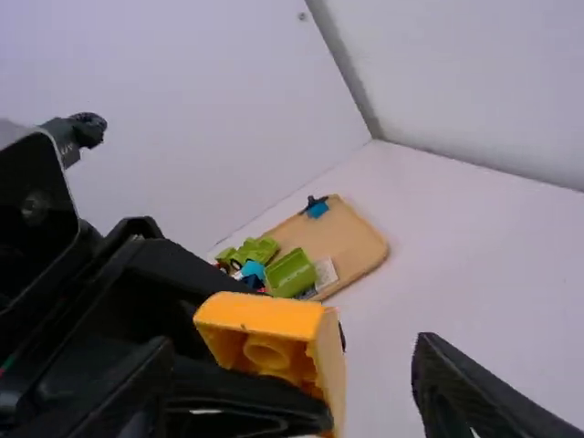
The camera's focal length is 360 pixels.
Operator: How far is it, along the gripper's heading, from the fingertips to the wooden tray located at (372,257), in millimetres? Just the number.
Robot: 345
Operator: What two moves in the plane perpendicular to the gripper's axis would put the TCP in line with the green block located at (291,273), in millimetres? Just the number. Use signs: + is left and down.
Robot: 5, 212
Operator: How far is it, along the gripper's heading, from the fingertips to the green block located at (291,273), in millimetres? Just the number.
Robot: 354
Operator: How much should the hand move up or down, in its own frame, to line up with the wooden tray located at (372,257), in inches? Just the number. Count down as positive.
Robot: 7.1
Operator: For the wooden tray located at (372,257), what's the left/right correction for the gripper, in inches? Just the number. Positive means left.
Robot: -4.1
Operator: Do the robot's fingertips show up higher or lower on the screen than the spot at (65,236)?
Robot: lower
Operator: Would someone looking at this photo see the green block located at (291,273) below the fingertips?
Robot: no
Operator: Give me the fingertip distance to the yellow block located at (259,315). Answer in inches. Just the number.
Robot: 0.6
